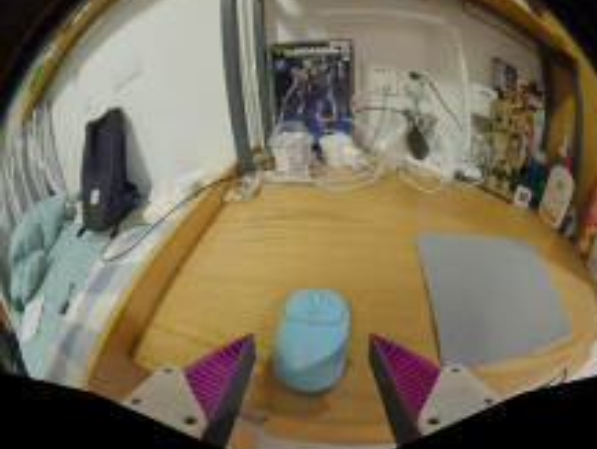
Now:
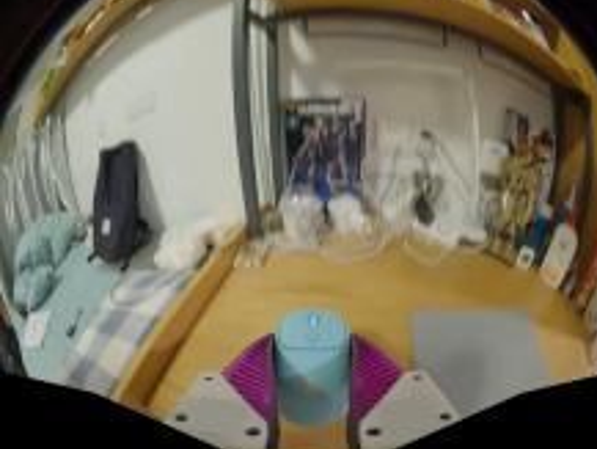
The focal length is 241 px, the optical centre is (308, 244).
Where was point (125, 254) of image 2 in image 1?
[114, 221]
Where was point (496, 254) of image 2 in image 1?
[493, 191]
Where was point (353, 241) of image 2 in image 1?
[347, 172]
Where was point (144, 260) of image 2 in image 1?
[133, 219]
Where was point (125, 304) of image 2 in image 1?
[113, 259]
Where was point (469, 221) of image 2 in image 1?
[463, 159]
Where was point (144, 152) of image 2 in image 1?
[130, 116]
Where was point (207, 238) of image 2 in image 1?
[196, 186]
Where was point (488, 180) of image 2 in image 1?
[479, 121]
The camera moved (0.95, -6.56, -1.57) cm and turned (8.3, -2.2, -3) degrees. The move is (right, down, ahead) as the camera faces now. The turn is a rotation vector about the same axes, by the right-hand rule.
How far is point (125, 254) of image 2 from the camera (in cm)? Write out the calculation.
Match in image 1: (114, 221)
Lens distortion: too large to triangulate
Depth ≈ 72.6 cm
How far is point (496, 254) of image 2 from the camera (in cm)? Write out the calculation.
Match in image 1: (493, 191)
Lens distortion: too large to triangulate
Depth ≈ 44.9 cm
